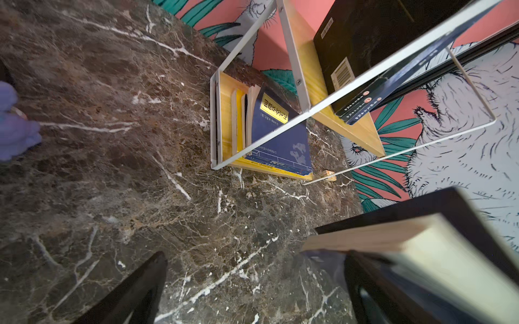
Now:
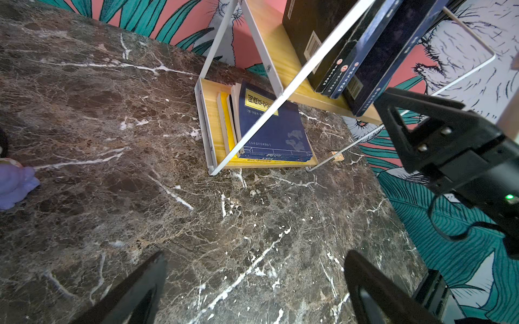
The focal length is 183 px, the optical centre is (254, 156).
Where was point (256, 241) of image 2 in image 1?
[244, 243]
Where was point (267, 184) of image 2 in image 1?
[263, 189]
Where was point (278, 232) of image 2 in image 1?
[265, 238]
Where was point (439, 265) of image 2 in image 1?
hidden
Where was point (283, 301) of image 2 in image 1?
[261, 307]
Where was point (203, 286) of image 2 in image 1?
[188, 278]
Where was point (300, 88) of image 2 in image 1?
[324, 108]
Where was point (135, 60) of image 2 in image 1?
[157, 36]
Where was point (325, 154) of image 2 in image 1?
[320, 171]
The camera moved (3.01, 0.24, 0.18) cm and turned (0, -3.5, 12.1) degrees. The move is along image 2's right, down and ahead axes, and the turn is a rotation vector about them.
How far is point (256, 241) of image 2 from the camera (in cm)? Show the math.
Same point in image 1: (244, 243)
Lens distortion: small, but non-square pixels can throw off triangulation
Depth: about 32.3 cm
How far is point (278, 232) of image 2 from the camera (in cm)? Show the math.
Same point in image 1: (265, 238)
Lens distortion: small
Corrected for the turn = (265, 238) rotated by (0, 3.5, -12.1) degrees = (293, 233)
Disparity in x = 293 - 278 = 15 px
Pixels from centre = 293 - 254 = 39 px
Depth = (focal length * move right - pixels from centre * move ahead) / disparity = (183 * 3.01 - 39 * 0.18) / 15 = (550.83 - 7.02) / 15 = 543.81 / 15 = 36.3 cm
